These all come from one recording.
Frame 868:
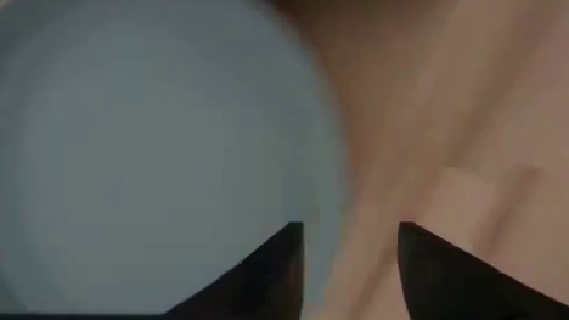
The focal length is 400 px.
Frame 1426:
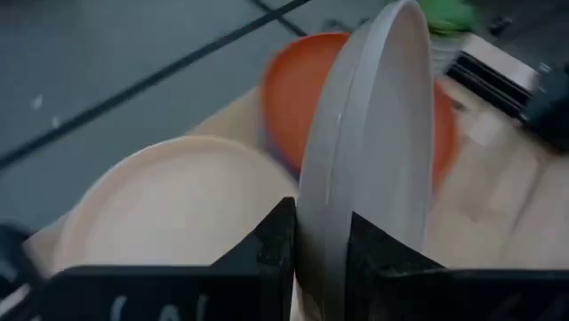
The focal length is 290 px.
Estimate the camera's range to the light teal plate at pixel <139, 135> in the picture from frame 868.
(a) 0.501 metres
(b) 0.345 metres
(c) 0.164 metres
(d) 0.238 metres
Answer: b
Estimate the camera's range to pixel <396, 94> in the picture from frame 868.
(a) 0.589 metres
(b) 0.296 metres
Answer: b
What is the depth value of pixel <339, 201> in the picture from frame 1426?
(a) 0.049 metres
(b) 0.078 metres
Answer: b
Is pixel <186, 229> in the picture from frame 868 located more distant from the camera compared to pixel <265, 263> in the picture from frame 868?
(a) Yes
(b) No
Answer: a
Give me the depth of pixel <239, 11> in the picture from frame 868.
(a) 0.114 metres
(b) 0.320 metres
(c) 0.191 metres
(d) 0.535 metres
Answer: b
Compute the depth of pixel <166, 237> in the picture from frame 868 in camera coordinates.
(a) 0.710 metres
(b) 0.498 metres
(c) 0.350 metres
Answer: c
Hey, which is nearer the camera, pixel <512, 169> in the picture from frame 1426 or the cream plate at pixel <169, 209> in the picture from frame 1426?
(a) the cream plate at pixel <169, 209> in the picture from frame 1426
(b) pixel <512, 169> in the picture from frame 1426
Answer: a
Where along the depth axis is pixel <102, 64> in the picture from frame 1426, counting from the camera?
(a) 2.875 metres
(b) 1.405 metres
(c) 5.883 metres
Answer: b
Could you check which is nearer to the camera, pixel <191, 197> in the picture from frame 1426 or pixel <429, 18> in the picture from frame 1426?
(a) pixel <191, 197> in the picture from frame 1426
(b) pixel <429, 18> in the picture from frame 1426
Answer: a
